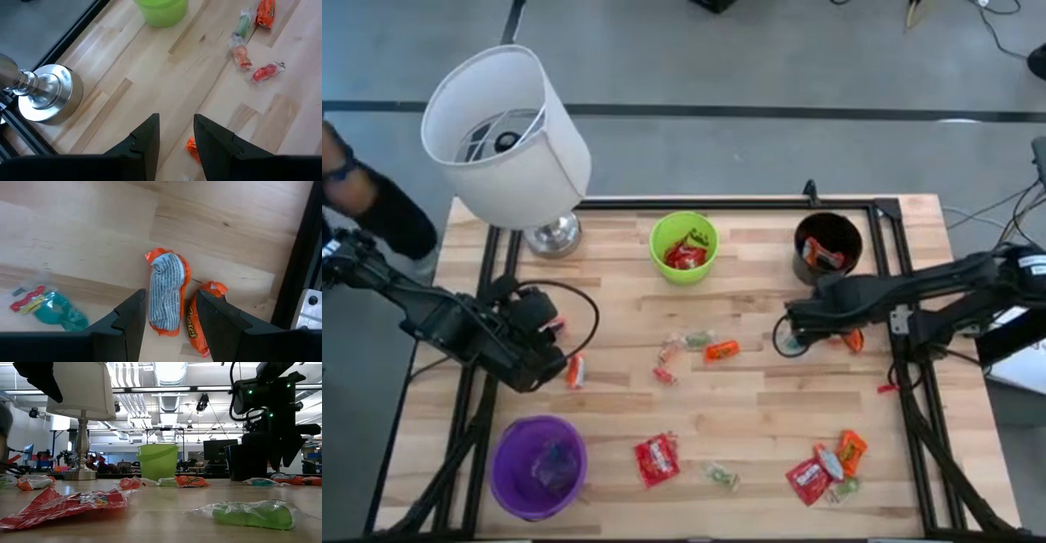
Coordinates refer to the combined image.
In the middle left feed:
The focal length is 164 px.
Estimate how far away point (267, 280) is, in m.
0.170
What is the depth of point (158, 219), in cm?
13.9
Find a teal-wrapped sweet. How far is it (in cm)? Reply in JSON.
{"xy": [63, 310], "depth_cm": 12.8}
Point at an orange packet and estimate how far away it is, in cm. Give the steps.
Location: (168, 299)
Edges: (167, 250), (171, 336)
Span in pixels = √((171 − 167)² + (336 − 250)²) = 86 px
Physical span ≈ 7.1 cm
Distance = focal length × physical span ÷ span in pixels = 164 × 7.1 ÷ 86 = 13.5 cm
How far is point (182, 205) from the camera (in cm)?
14.2
